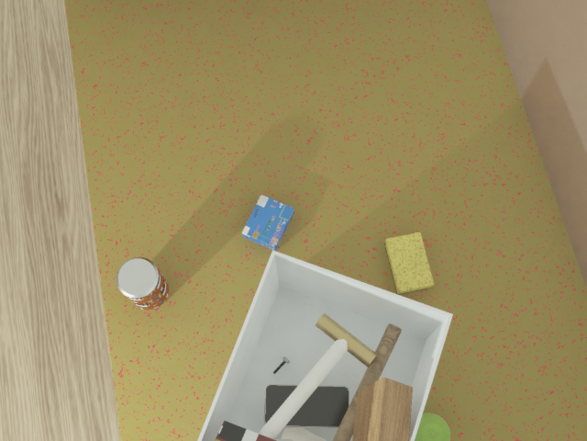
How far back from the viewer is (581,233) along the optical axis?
52.68 inches

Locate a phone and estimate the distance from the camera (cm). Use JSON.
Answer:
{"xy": [315, 409], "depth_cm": 123.8}

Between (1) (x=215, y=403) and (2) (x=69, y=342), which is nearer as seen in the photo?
(1) (x=215, y=403)

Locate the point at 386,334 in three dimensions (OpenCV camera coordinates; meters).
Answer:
(0.155, 0.190, 1.209)

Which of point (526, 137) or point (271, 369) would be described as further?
point (526, 137)

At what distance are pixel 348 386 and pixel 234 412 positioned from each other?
0.690 feet

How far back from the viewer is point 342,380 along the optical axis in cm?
131.5

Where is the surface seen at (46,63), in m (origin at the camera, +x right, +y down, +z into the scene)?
(-0.792, -0.501, 2.335)

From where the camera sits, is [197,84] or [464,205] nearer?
[464,205]

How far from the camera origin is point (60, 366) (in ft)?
6.658

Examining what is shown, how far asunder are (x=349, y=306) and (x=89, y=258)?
42.15 inches

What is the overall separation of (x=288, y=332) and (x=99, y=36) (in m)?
0.752

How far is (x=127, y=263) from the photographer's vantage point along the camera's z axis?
128.0 cm

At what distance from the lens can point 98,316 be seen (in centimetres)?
207.2

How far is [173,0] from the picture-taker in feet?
5.184

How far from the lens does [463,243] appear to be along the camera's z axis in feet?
4.581

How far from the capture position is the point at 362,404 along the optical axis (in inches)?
45.16

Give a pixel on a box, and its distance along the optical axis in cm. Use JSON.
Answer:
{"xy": [268, 222], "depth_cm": 138.7}

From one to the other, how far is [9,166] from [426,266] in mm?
1434
